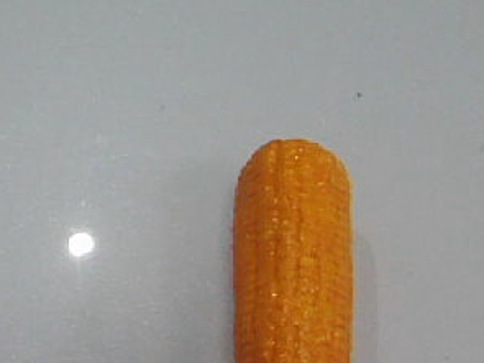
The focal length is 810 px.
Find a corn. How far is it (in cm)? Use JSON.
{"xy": [294, 276], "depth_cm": 31.3}
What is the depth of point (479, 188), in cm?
36.9
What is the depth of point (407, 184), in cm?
37.5
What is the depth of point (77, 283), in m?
0.373
